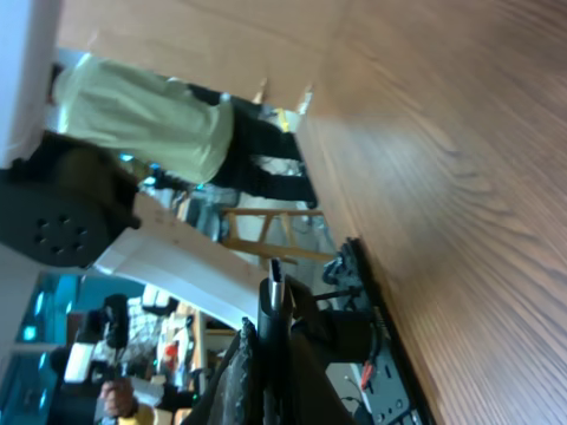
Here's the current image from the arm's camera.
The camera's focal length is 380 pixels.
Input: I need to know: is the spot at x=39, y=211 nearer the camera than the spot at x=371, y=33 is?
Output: yes
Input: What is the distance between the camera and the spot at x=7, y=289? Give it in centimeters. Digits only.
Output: 458.1
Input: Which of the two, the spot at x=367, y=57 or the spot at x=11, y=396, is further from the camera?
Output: spot at x=11, y=396
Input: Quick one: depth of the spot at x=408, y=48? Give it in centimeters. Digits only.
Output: 54.2
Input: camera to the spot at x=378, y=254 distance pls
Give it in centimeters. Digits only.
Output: 53.4
